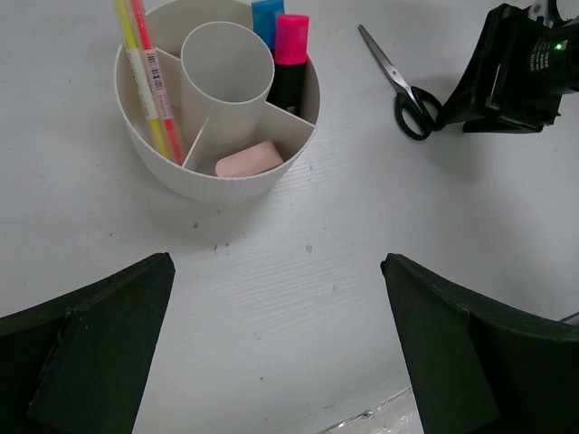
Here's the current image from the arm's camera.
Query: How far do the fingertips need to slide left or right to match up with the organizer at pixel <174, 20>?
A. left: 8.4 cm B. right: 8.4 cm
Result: A
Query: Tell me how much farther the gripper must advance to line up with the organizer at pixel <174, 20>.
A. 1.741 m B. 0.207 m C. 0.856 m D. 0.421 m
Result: B
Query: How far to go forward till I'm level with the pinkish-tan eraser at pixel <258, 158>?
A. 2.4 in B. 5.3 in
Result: B
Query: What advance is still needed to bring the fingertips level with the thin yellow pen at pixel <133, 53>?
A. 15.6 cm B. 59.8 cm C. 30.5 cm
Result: A
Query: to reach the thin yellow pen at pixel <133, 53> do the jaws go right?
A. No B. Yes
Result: A
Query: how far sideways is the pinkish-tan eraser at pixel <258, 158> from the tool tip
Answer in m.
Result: Left: 0.020 m.
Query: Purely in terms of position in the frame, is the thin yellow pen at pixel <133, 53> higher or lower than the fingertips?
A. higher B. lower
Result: A
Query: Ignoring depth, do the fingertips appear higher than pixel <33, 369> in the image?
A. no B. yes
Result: B
